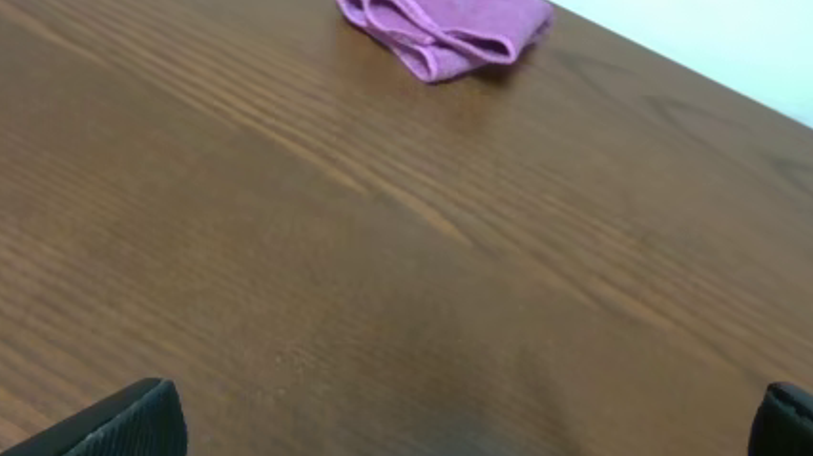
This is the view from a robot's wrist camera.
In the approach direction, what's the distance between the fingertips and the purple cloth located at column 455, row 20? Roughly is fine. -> 0.37m
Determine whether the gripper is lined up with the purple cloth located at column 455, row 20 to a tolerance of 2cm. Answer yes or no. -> yes
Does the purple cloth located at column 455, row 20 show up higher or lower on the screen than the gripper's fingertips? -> higher
